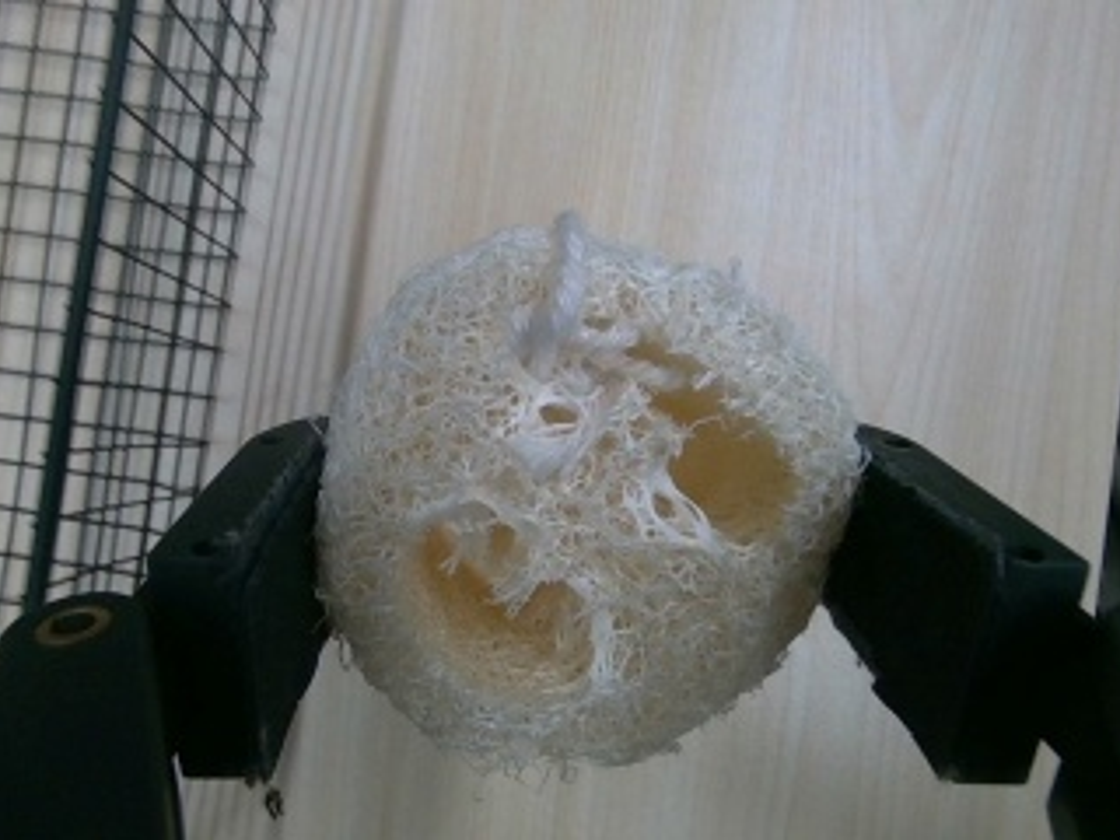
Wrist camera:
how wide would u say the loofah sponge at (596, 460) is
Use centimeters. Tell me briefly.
About 5.8 centimeters, judging by the image.
